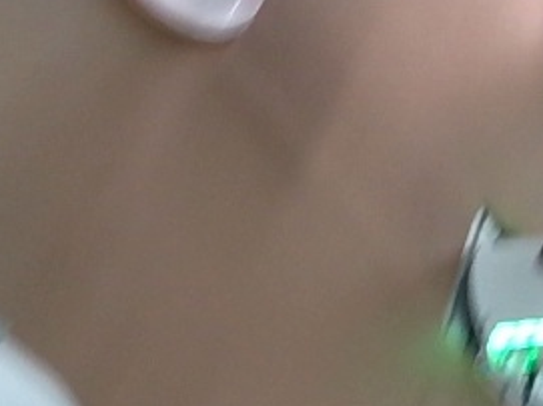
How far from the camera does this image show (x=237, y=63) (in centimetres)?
74.5

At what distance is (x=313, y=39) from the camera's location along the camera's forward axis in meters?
0.837

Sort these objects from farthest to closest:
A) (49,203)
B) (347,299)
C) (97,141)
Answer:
(347,299), (97,141), (49,203)

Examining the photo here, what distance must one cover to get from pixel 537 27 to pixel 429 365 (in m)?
0.712

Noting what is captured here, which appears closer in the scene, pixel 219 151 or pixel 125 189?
pixel 125 189

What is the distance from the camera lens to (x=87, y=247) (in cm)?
57.3

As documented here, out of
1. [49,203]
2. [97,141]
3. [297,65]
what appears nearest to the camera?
[49,203]

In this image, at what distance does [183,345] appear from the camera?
608 millimetres

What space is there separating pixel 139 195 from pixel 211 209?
0.240 ft

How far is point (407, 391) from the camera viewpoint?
0.778 meters

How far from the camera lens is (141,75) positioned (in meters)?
0.656

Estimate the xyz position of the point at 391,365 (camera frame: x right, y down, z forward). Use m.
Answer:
(0.120, 0.161, 0.772)

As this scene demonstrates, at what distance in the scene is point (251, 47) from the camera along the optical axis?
2.513ft

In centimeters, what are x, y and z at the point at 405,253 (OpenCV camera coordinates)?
(14.6, 5.4, 84.2)

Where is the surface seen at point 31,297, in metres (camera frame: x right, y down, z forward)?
(-0.164, 0.064, 0.532)

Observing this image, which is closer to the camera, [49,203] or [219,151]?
[49,203]

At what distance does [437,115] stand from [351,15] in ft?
0.569

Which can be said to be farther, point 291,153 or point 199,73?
point 291,153

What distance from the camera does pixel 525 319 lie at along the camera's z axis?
0.844 meters

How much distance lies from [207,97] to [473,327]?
1.376 ft

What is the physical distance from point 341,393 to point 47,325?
0.969 feet

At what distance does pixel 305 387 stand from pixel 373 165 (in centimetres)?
27.4

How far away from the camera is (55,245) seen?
1.823 feet
